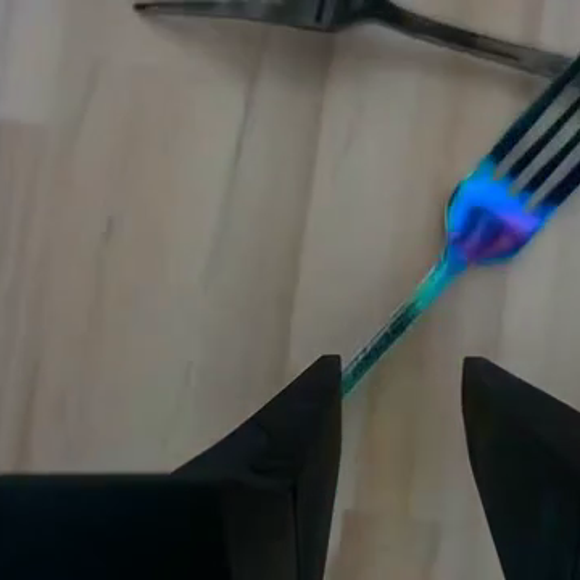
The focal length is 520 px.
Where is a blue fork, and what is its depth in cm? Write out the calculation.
Position in the image: (498, 216)
Endpoints: (459, 185), (525, 244)
Size in pixels = √((525 − 459)² + (244 − 185)²) = 89 px
Physical size ≈ 2.3 cm
Distance = focal length × physical size / size in pixels = 520 × 2.3 / 89 = 13.4 cm
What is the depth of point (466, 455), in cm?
13.9
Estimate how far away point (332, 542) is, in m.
0.14
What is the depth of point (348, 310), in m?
0.14
